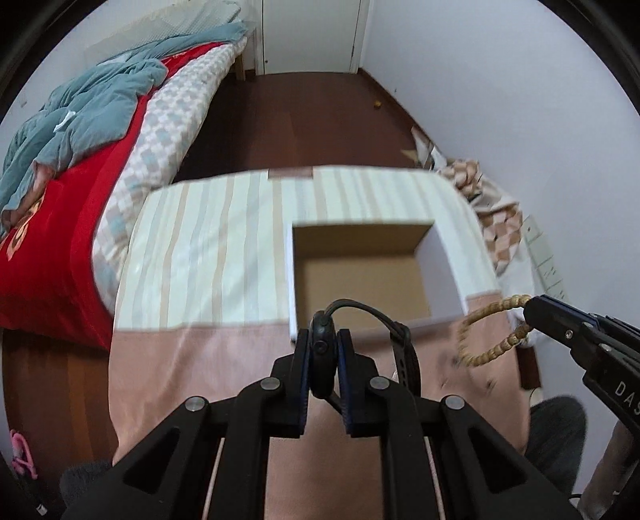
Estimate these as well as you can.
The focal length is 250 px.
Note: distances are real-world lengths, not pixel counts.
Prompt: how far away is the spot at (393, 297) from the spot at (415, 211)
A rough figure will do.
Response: 16 cm

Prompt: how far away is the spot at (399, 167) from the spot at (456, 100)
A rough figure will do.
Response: 47 cm

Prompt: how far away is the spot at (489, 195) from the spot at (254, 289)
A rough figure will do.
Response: 83 cm

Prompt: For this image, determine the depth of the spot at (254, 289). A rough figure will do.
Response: 28 cm

